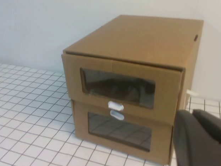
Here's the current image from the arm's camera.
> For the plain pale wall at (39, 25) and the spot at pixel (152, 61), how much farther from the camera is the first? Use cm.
47.1 centimeters behind.
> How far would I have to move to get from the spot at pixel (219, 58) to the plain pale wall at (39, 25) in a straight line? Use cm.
About 69.5 centimeters, straight-line.
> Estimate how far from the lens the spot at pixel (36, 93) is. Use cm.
89.3 centimeters.
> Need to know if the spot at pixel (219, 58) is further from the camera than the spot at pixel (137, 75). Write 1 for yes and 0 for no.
1
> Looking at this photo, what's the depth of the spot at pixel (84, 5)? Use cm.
Around 77.2 centimeters.
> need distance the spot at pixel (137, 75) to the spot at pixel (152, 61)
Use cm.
About 4.2 centimeters.
